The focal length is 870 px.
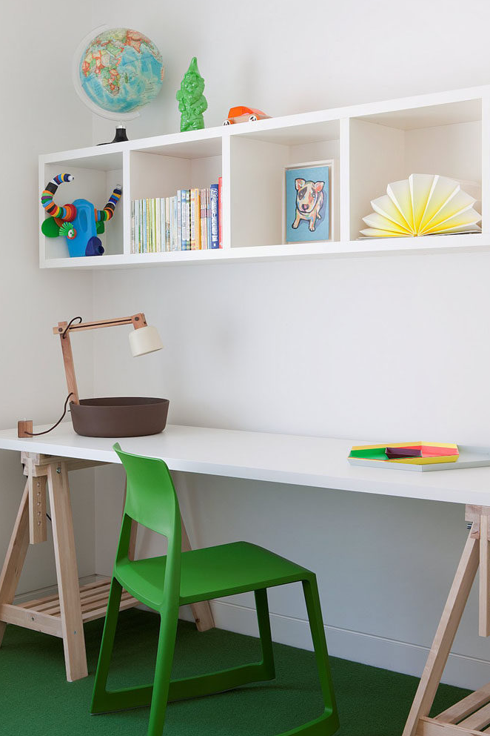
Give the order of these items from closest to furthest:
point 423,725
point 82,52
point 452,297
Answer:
1. point 423,725
2. point 452,297
3. point 82,52

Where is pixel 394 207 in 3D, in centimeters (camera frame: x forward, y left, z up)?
(236, -41, 44)

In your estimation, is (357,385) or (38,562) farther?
(38,562)

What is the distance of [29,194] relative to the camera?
328 centimetres

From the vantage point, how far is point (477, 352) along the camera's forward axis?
252 centimetres

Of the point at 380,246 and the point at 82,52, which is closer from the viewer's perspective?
the point at 380,246

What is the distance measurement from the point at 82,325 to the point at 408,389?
109 cm

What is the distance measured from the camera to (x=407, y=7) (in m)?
2.59

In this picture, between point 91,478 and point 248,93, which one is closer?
point 248,93

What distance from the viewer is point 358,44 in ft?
8.87

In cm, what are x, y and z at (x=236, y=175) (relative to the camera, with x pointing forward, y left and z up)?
(266, 3, 59)

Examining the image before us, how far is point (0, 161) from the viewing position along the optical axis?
3.17m

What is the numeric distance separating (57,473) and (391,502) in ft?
3.52

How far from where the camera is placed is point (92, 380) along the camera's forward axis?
3.55 meters

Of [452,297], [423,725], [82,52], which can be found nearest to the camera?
[423,725]

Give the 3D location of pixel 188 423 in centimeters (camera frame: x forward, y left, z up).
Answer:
(325, 21, -21)

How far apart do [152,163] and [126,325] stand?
674 millimetres

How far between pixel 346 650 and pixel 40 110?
2247mm

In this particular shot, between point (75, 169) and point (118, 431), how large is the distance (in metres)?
1.11

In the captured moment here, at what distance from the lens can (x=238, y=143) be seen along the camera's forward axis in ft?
8.76

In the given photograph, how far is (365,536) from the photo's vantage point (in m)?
2.78

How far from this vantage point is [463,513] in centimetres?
256

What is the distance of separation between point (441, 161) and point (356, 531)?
3.87 feet
